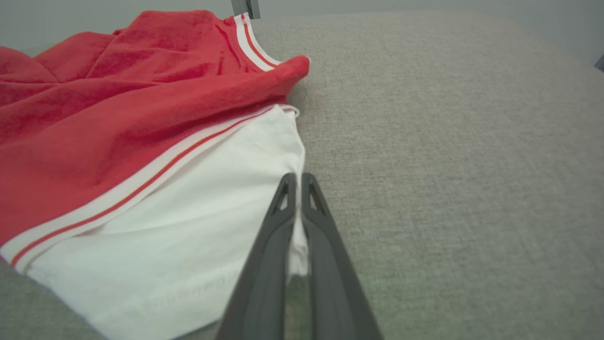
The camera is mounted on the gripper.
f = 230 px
Given the point at column 361, row 250 and the point at column 395, row 146, the farther one from the lens is the point at column 395, row 146.
Given the point at column 377, row 301 and the point at column 325, row 30, the farther one from the lens is the point at column 325, row 30.
Given the point at column 476, row 317 and the point at column 515, row 223, the farther one from the lens is the point at column 515, row 223.
